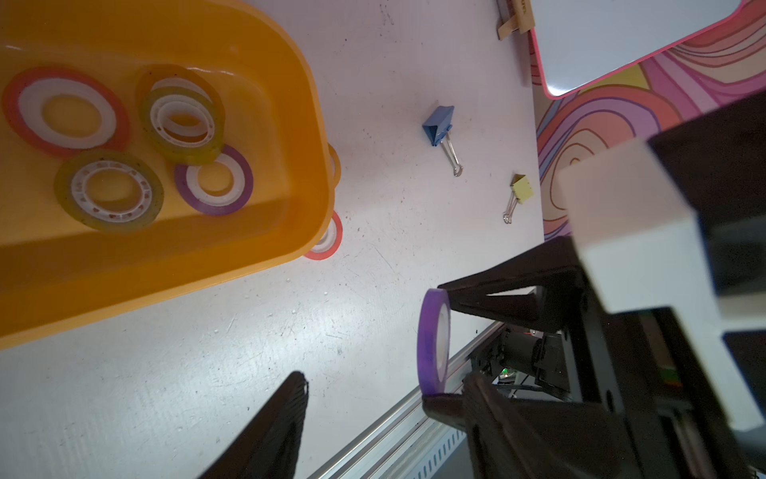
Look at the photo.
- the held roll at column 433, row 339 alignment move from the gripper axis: Right: 2.7 cm; down: 2.5 cm.
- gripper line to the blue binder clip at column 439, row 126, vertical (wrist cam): Up: 4.8 cm.
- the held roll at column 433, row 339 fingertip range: 5.7 cm.
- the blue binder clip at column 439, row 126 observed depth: 36.7 cm.
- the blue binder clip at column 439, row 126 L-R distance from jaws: Right: 7.7 cm.
